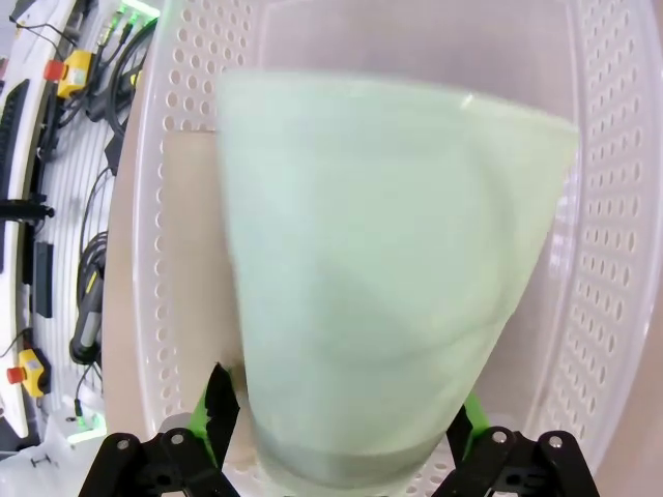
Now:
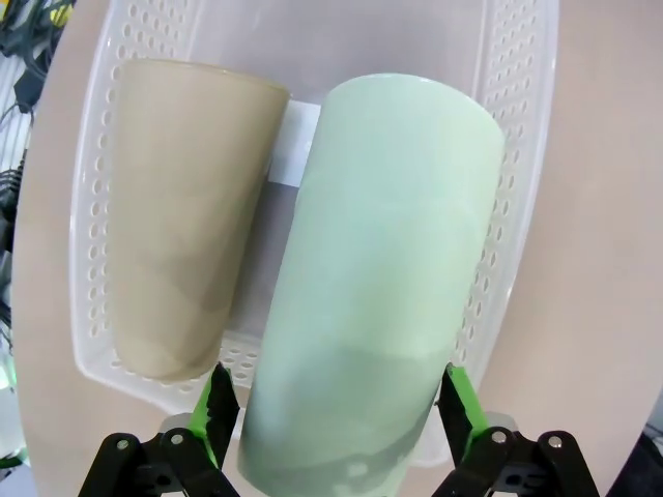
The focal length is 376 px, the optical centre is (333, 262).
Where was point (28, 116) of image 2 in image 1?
[114, 178]
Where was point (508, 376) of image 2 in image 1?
[623, 460]
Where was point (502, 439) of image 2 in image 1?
on the gripper
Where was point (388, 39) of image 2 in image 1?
[469, 70]
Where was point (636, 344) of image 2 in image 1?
out of view
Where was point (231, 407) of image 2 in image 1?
on the gripper
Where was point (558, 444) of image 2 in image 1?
on the gripper
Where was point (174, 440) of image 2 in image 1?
on the gripper
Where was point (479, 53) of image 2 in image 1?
[573, 72]
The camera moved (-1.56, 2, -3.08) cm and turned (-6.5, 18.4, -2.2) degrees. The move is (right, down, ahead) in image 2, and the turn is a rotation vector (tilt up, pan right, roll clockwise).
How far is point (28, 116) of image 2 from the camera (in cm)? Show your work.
In image 1: (114, 178)
Lens distortion: too large to triangulate
Depth by eye ≈ 38.2 cm
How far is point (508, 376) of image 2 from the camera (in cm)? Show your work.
In image 1: (623, 460)
Lens distortion: too large to triangulate
Depth by eye ≈ 23.4 cm
